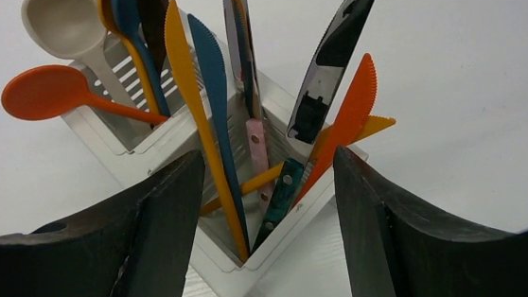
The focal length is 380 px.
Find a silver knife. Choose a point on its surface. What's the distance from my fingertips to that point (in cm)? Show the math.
Where the fingertips would meet: pixel (267, 157), depth ≈ 14.9 cm
Silver knife: pixel (332, 55), depth ≈ 16.8 cm
Ahead = object depth − fingertip depth = 16.8 − 14.9 = 1.9 cm
Right of the fingertips ≈ 2.8 cm
Down from the fingertips ≈ -4.3 cm
Distance = √(ahead² + right² + down²) = √(1.9² + 2.8² + (-4.3)²) = 5.5 cm
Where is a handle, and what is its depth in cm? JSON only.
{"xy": [289, 182], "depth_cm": 21.4}
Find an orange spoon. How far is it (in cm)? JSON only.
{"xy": [46, 92], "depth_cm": 20.7}
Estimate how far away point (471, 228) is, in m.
0.07
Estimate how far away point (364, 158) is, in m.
0.21
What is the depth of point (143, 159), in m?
0.21
